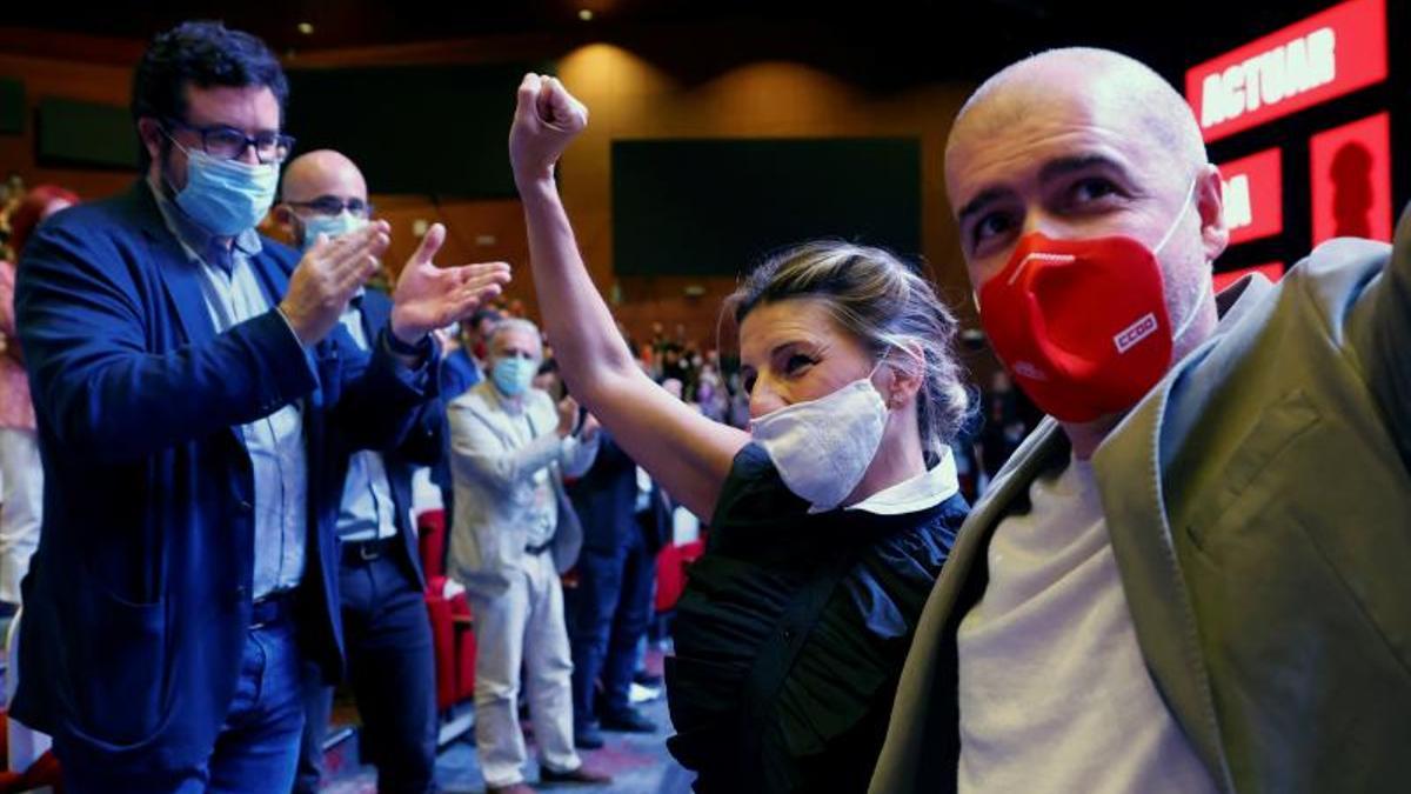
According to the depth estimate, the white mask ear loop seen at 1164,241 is 125 centimetres from the camera.
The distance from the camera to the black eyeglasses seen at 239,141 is 186 centimetres.
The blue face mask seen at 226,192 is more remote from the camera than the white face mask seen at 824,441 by 25 centimetres.
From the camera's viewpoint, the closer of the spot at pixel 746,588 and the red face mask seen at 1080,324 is the red face mask seen at 1080,324.
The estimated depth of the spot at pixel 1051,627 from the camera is 121 centimetres.
